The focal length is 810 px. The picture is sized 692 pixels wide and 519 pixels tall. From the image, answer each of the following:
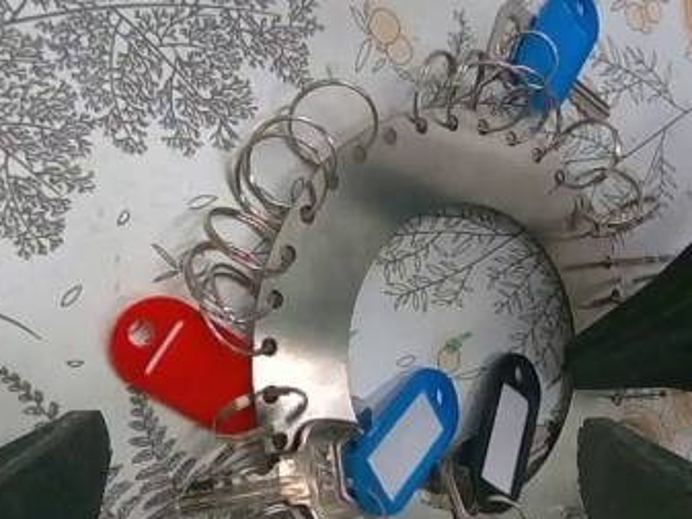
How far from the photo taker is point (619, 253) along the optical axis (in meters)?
0.27

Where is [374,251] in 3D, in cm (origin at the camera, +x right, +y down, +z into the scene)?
(0.8, -0.2, 21.6)

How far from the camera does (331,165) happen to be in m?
0.21

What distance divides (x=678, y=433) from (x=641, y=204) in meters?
0.08

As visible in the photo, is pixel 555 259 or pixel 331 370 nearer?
pixel 331 370

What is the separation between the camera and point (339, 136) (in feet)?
0.71

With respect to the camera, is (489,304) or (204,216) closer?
(204,216)

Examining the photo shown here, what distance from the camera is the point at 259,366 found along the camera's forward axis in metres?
0.20

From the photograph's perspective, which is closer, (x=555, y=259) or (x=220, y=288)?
(x=220, y=288)

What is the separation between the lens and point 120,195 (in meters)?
0.18

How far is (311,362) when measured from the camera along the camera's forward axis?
20.1cm

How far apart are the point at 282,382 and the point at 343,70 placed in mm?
84

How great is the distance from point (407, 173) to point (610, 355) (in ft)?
0.25

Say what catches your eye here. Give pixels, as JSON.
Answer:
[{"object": "keyring", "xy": [415, 175]}]

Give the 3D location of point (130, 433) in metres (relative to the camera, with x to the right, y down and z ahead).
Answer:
(-0.049, 0.040, 0.180)

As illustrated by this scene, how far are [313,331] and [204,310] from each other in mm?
29

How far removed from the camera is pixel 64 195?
0.18 m

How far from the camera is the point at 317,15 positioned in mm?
215
